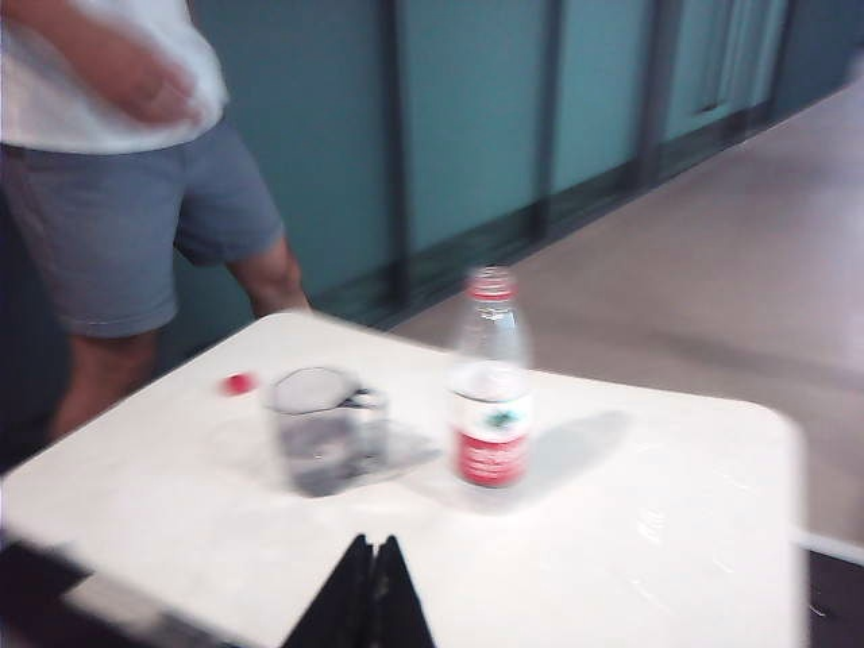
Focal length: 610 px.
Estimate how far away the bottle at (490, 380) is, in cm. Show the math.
Actual span: about 19.1 cm
Edge pixels: (486, 267), (494, 485)
Span in pixels = sqrt((494 - 486)^2 + (485 - 267)^2) = 218 px
Distance = focal length * actual span / span in pixels = 610 * 19.1 / 218 = 53.4 cm
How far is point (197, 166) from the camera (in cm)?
89.4
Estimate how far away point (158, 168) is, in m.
0.801
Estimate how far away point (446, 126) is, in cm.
220.8
